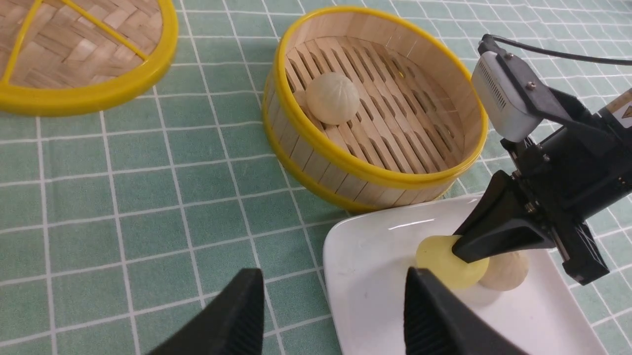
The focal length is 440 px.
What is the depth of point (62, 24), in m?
0.394
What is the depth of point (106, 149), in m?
0.380
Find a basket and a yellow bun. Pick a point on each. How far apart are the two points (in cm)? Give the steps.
Basket: pixel (374, 169), depth ≈ 37.6 cm
Yellow bun: pixel (459, 274), depth ≈ 37.0 cm
Offset in the image plane ≈ 11.2 cm
Depth offset = 37.6 - 37.0 = 0.6 cm
Total distance = sqrt(offset in the image plane^2 + depth offset^2) = sqrt(11.2^2 + 0.6^2) = 11.2 cm
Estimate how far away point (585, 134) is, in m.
0.267
